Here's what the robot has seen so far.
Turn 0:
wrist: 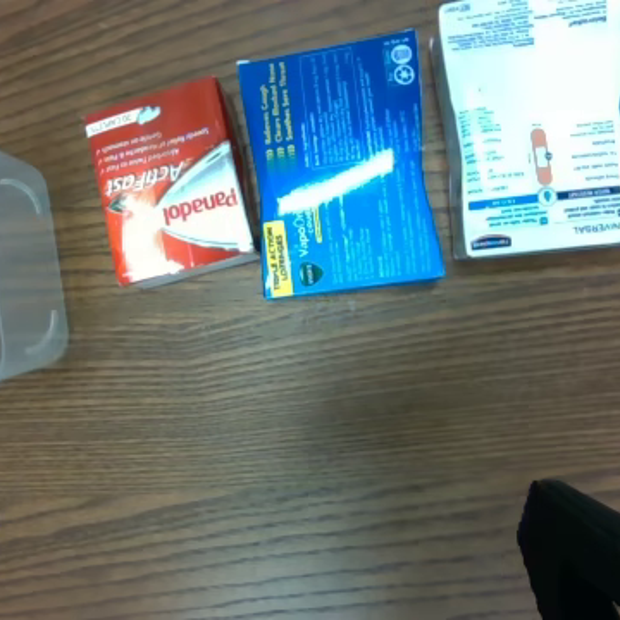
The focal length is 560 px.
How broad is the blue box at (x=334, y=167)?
Around 7.5 cm across.
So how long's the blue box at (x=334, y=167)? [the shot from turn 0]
Best guess, 11.1 cm.
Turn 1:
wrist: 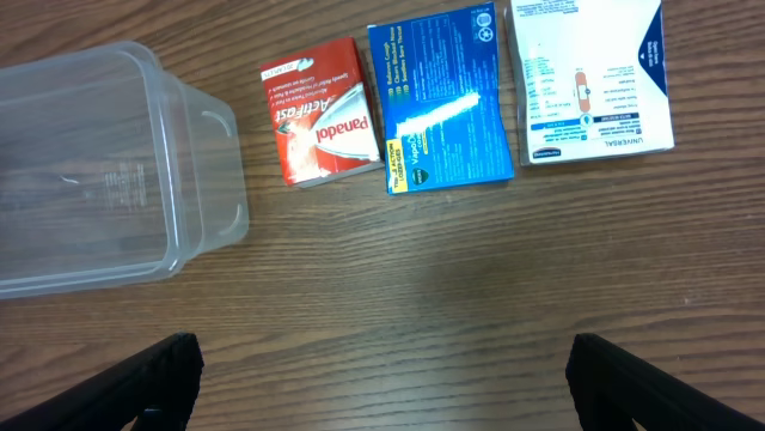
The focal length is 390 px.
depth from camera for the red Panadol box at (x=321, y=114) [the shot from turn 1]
About 26.4 cm from the camera.
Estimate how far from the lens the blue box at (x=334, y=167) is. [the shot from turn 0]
Roughly 25.1 cm.
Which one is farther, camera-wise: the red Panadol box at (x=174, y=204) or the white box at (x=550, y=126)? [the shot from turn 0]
It would be the red Panadol box.
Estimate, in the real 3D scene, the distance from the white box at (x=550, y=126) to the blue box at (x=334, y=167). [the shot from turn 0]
Roughly 8.9 cm.
